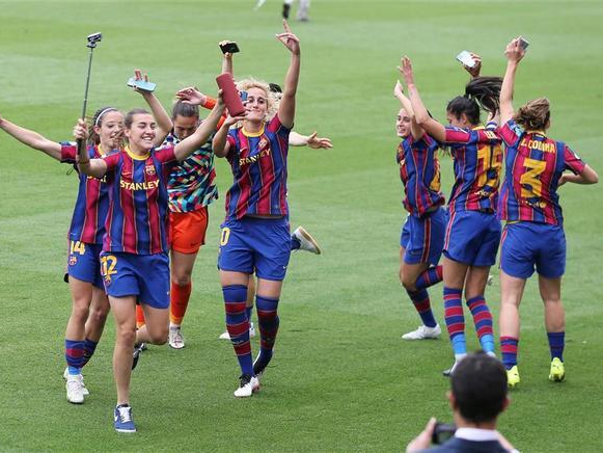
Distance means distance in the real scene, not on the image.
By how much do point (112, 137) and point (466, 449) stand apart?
839 cm

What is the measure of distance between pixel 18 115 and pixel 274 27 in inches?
839

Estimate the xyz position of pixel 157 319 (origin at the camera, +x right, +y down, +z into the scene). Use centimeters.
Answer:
(-94, 61, 1643)

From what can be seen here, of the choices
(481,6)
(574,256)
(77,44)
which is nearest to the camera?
(574,256)

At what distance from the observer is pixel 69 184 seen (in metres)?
30.2

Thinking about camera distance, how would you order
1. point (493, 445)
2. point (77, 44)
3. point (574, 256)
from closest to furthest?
point (493, 445) → point (574, 256) → point (77, 44)

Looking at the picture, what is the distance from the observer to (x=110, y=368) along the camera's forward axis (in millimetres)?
18621

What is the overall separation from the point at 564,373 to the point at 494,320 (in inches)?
133

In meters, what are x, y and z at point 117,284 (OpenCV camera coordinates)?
(-1.17, 0.37, 16.09)

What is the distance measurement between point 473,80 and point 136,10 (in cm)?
4022

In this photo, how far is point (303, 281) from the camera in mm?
24203

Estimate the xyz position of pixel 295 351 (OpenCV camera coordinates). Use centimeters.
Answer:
(-5, 100, 2009)

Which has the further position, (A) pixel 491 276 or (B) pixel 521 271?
(A) pixel 491 276

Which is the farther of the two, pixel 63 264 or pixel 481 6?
pixel 481 6

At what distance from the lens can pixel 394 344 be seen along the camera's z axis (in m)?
20.8

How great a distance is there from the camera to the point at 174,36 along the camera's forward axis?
52180 mm

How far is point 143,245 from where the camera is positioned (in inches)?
639

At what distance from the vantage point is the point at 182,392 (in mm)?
17872

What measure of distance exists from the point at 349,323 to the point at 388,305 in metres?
1.36

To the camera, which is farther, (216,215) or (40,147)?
(216,215)

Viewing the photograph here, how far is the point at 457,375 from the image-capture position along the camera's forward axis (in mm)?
9221

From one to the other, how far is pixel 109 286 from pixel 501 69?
3552cm

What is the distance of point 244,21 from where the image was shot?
59.1m
